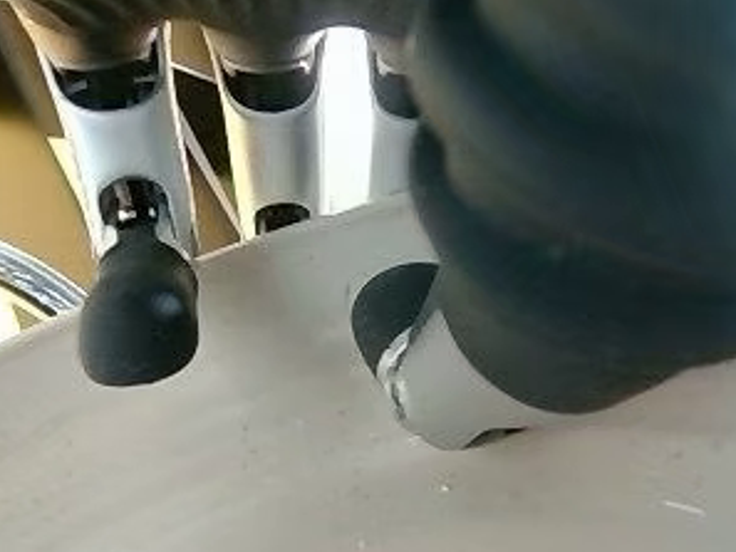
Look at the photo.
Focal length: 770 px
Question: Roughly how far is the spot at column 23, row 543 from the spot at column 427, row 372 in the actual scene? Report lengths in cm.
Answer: 7.6 centimeters

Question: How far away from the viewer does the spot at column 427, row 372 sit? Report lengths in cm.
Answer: 9.9 centimeters

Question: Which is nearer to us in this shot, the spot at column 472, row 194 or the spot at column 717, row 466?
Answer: The spot at column 472, row 194

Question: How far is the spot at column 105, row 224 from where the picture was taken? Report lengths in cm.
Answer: 12.2 centimeters

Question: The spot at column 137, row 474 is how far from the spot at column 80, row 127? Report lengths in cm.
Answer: 5.7 centimeters

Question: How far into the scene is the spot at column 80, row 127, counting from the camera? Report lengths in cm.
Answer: 11.8 centimeters

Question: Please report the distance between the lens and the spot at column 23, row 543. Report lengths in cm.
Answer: 12.1 centimeters

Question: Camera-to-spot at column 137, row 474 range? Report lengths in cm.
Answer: 13.0 centimeters

